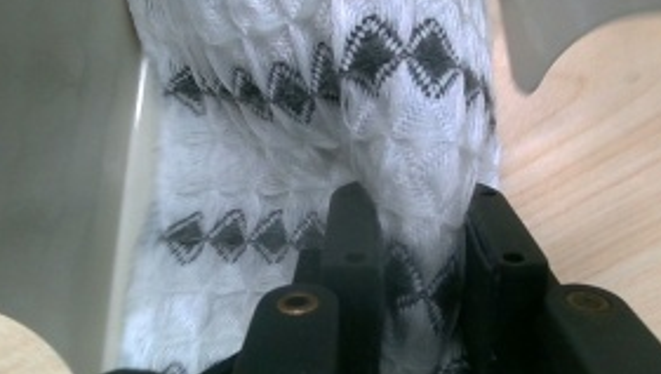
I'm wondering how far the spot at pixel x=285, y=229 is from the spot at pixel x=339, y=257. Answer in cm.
~2.6 centimetres
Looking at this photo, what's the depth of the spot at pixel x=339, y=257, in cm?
~7.5 centimetres
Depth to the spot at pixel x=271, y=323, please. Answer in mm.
~66 millimetres
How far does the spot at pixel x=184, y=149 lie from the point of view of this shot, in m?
~0.104 metres
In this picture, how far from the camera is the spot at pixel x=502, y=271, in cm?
~7.2 centimetres
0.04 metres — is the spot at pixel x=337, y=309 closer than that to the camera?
No
